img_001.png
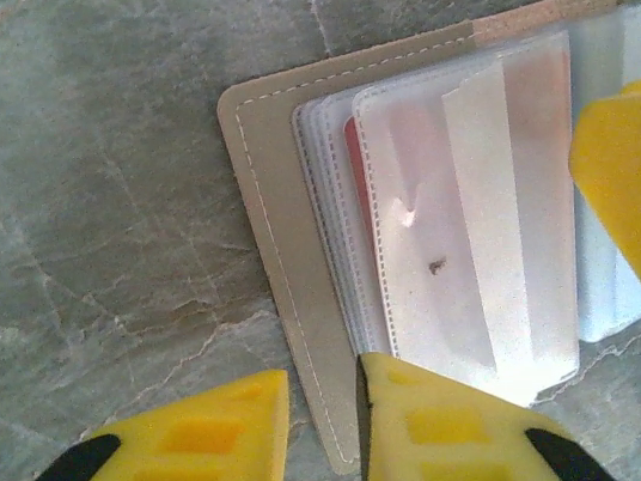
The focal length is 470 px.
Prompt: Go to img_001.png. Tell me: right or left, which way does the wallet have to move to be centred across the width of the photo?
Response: left

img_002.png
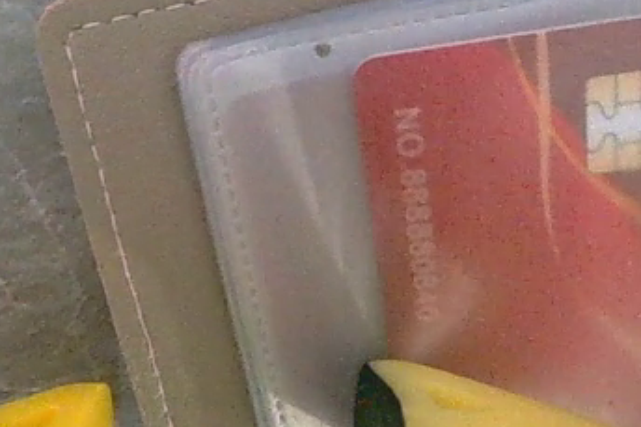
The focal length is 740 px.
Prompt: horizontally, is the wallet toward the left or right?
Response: left

